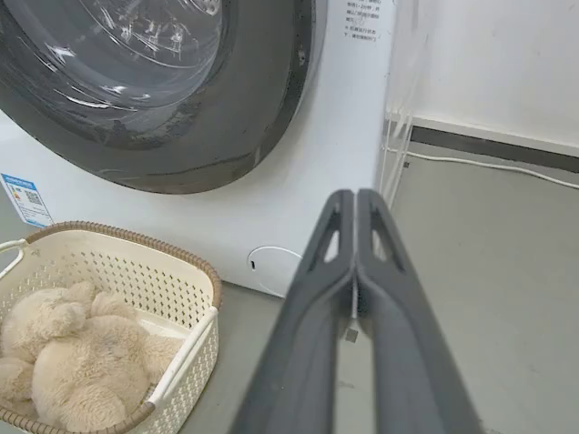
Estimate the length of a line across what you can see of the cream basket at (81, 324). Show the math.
Physical size ≈ 25.5 cm
Opposite edges: (27, 433), (128, 232)
Size in the image = √((128 − 27)² + (433 − 232)²) = 225 px
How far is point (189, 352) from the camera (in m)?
0.454
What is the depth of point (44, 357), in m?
0.500
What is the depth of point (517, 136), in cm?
97.1
